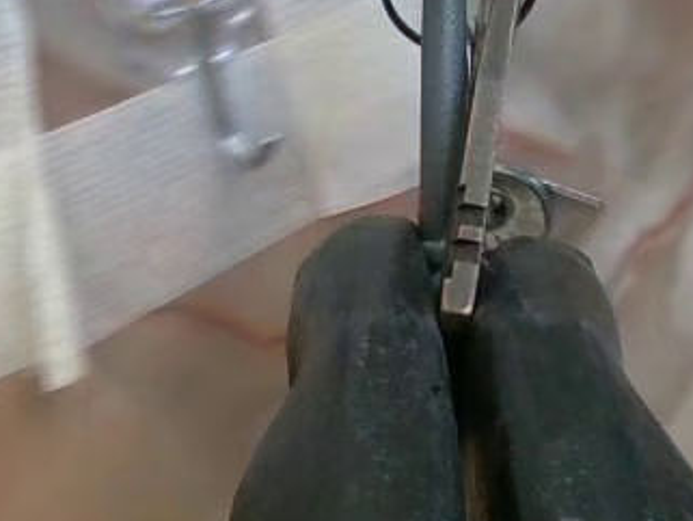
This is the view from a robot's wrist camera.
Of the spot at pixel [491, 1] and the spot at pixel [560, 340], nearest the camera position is the spot at pixel [560, 340].
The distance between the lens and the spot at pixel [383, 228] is 9.8cm.
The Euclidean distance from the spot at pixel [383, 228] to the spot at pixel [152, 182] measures 5.0cm.
